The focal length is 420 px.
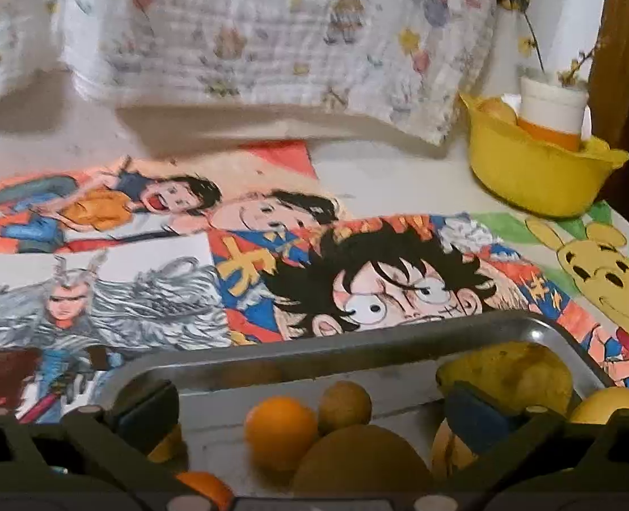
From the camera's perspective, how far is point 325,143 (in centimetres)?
48.9

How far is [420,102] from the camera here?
1.508 feet

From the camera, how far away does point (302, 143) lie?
1.562 ft

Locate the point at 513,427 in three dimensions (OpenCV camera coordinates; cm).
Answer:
(5.1, 4.4, 9.2)

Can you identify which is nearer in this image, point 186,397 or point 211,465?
point 211,465

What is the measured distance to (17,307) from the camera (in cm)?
23.2

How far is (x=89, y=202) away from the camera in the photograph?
36.2cm

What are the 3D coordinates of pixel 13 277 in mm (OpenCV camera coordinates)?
(-225, 12, 255)

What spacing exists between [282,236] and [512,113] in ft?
1.045

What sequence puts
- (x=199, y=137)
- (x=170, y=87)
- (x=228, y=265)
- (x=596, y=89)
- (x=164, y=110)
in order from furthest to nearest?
(x=596, y=89), (x=199, y=137), (x=164, y=110), (x=170, y=87), (x=228, y=265)

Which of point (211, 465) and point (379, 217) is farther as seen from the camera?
point (379, 217)

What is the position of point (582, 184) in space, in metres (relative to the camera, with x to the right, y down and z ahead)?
(0.293, -0.082, 0.388)

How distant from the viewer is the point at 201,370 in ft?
0.695

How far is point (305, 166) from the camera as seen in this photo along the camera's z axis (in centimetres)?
46.5

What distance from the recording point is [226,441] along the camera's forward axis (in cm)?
18.7

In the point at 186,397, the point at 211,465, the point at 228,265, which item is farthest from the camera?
the point at 228,265

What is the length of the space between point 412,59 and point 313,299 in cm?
30.7

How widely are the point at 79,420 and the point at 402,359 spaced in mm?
197

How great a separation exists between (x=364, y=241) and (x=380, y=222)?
0.037 m

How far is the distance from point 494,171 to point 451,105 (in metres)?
0.103

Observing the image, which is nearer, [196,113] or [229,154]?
[196,113]

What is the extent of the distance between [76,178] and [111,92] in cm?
12.8

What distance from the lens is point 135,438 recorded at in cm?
10.0
